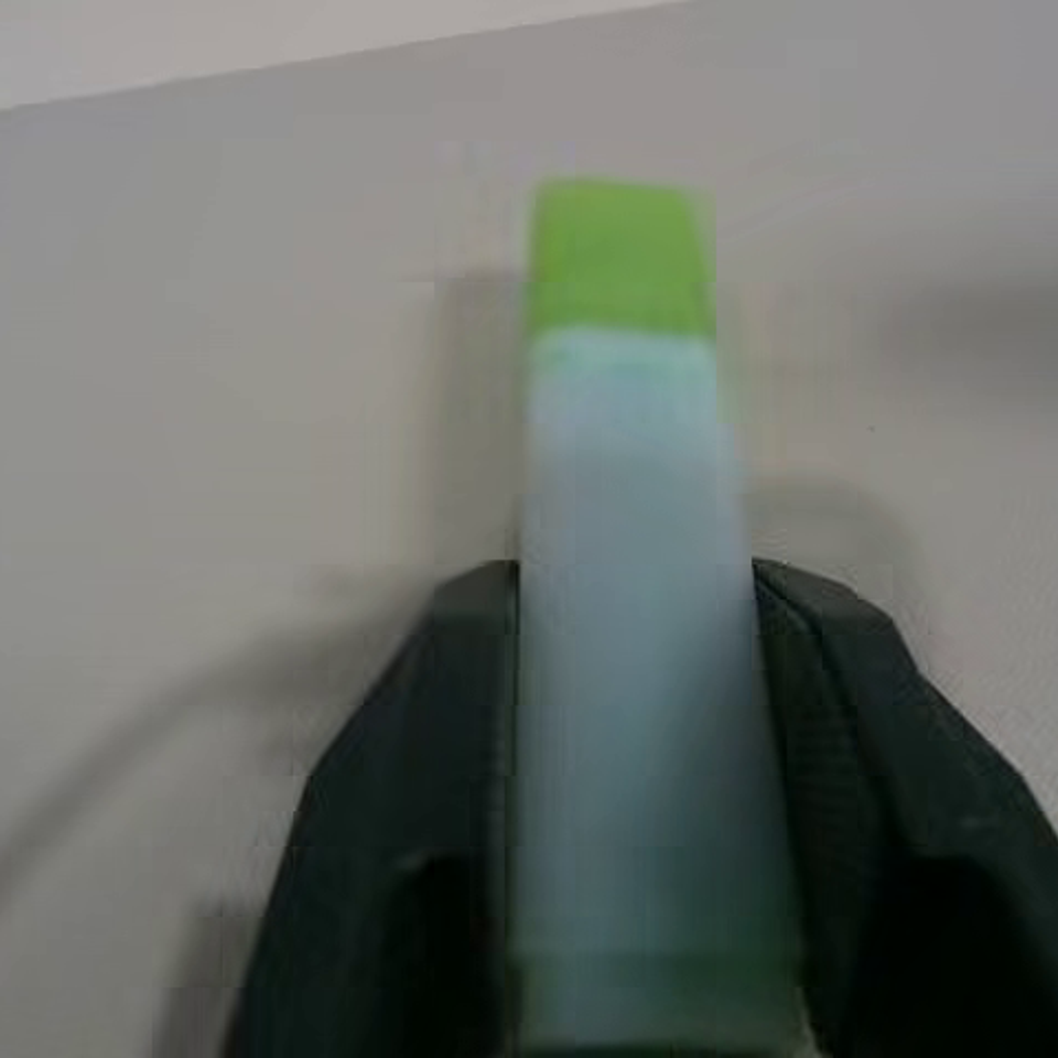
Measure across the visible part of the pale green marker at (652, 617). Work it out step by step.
Real size ≈ 2.5 cm
Endpoints: (522, 621), (753, 614)
Size in pixels = √((753 − 522)² + (621 − 614)²) = 231 px
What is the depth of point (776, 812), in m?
0.077
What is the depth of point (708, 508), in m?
0.102
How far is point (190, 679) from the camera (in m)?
0.104
